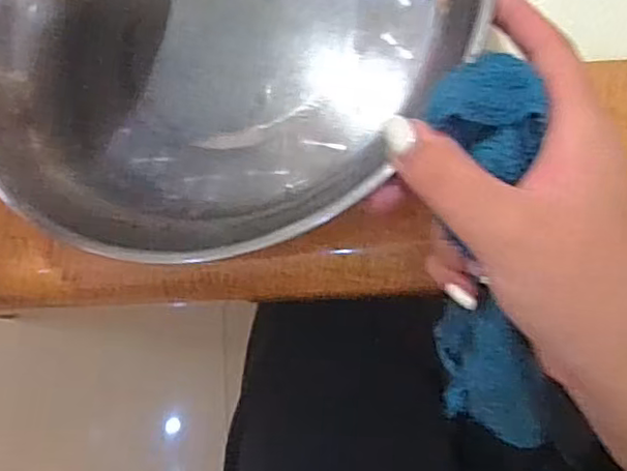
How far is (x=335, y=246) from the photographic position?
280 millimetres

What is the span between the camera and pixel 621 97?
0.889 ft

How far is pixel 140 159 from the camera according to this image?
280mm

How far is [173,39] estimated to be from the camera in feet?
0.970

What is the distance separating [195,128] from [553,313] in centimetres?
16.8

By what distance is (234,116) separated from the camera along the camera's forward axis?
0.279 m

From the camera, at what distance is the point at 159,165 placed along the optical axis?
0.278 metres

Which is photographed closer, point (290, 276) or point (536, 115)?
point (536, 115)

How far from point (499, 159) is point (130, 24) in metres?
0.188

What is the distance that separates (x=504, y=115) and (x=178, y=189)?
0.137 meters

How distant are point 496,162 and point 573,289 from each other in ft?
0.160

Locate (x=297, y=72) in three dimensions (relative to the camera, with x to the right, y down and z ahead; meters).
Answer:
(-0.006, -0.071, 0.278)

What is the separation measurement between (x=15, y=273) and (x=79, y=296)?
0.031 metres

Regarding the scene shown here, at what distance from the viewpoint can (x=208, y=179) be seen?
0.273 m

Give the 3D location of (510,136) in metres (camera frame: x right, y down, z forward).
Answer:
(0.065, -0.033, 0.204)

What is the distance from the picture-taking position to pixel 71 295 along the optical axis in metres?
0.301

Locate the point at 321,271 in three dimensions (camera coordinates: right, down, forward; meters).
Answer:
(0.005, 0.015, 0.283)

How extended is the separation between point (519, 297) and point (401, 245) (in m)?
0.088

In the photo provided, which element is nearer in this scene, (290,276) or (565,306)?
(565,306)

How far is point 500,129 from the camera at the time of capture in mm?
205
